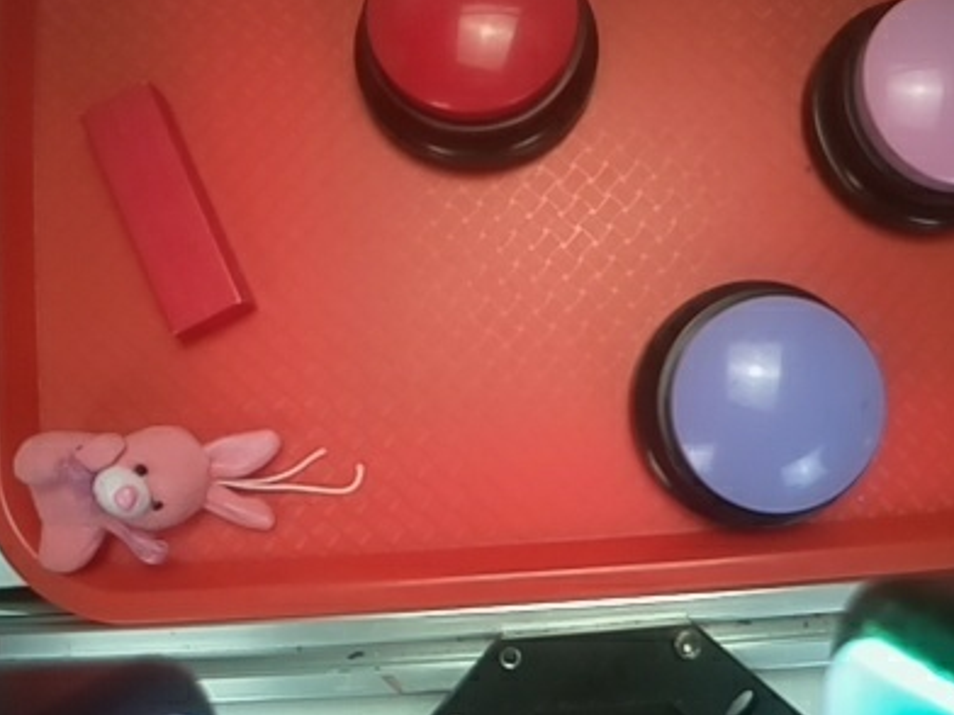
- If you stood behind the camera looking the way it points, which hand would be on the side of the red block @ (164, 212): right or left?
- left
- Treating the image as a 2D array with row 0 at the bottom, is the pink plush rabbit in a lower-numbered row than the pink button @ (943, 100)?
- yes
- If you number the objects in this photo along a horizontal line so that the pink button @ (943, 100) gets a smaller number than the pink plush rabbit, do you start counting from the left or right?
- right
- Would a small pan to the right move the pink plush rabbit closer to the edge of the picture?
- yes
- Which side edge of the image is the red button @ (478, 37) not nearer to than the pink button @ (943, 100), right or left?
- right
